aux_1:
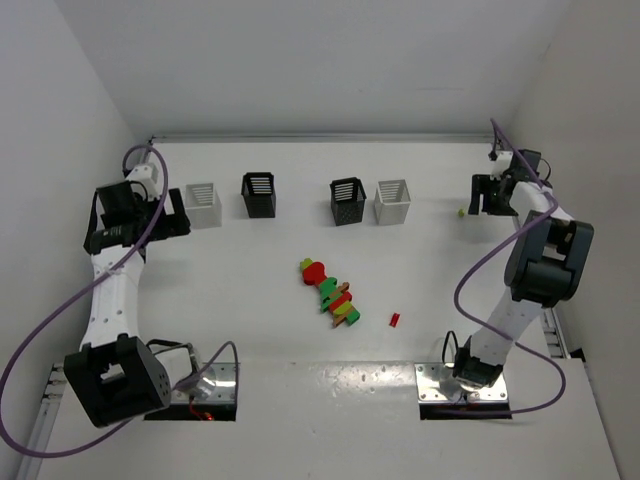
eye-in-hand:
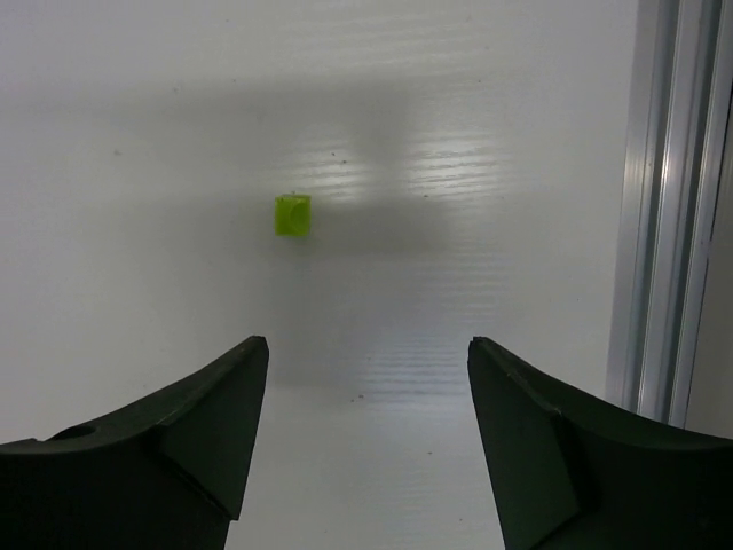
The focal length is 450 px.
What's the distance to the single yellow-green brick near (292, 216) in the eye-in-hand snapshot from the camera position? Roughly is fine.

0.19 meters

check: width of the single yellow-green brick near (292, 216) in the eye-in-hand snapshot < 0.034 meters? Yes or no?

yes

